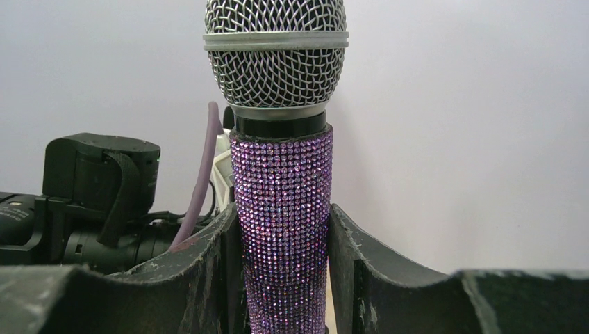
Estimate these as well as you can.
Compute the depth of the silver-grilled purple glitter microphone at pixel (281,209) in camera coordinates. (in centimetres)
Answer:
10.7
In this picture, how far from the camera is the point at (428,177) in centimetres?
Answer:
58.8
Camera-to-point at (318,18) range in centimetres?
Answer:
8.7
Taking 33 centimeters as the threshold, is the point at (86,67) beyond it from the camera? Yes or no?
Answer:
Yes.
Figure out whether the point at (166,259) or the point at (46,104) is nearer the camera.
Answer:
point at (166,259)
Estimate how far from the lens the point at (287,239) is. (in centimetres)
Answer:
9.9
